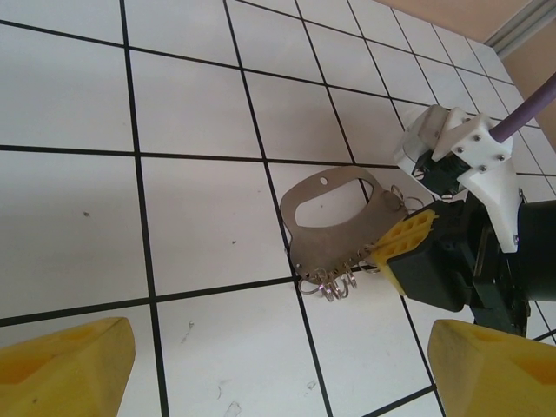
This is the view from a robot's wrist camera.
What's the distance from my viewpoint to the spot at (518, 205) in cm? 19.7 centimetres
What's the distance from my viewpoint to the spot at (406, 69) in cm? 47.1 centimetres
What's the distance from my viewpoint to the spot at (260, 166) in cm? 28.0 centimetres
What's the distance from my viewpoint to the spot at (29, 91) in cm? 21.9 centimetres
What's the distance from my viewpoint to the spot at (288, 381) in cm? 21.7 centimetres
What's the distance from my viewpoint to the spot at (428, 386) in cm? 26.2 centimetres
